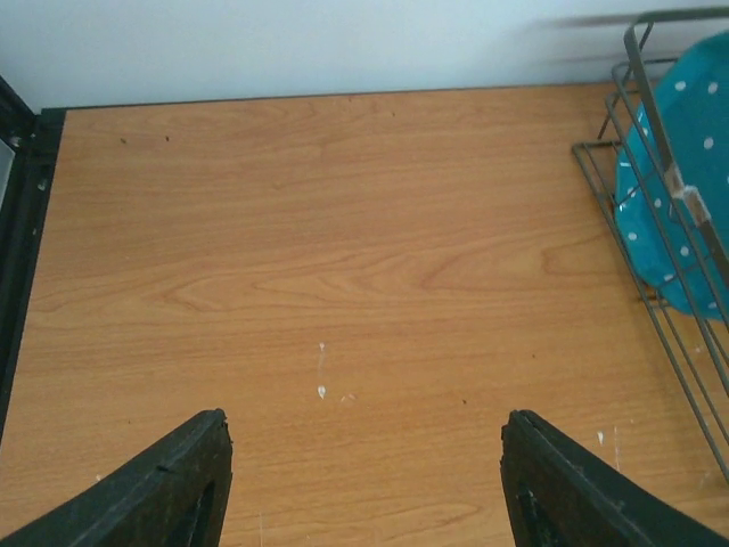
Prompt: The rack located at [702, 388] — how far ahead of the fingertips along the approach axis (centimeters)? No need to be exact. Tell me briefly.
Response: Roughly 20 cm ahead of the tips.

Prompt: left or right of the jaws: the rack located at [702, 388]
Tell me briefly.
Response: Hmm, right.

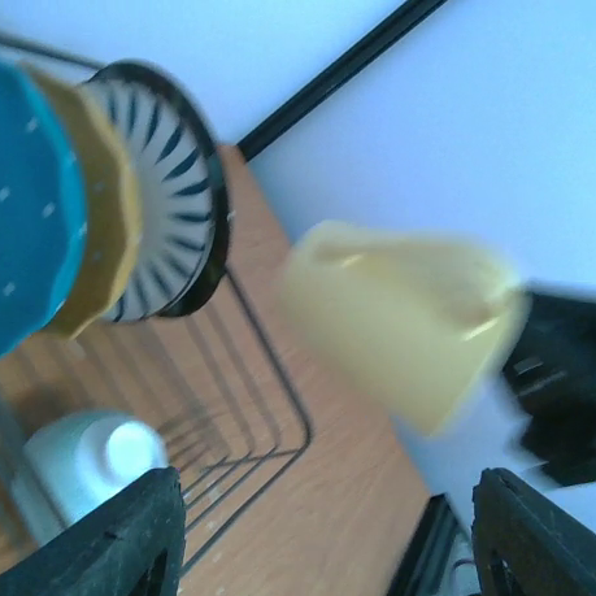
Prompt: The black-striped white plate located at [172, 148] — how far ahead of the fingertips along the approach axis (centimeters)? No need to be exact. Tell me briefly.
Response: Roughly 35 cm ahead of the tips.

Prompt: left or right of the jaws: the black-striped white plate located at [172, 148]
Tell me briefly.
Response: Hmm, left.

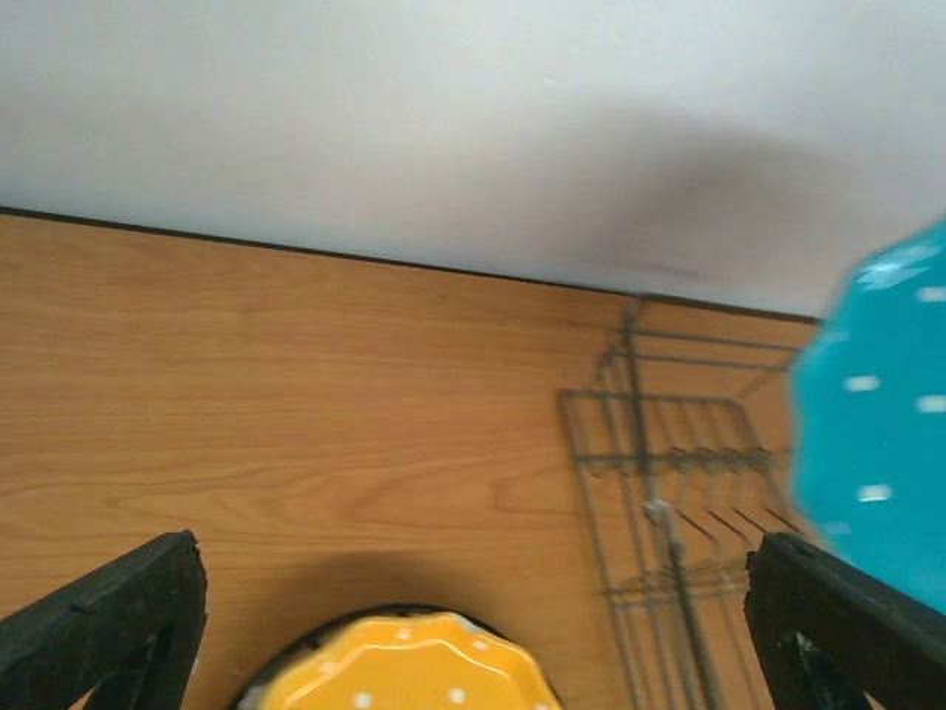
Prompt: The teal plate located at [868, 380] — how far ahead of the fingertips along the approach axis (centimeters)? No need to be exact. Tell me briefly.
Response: Roughly 15 cm ahead of the tips.

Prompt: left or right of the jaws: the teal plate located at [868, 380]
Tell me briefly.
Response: Hmm, right.

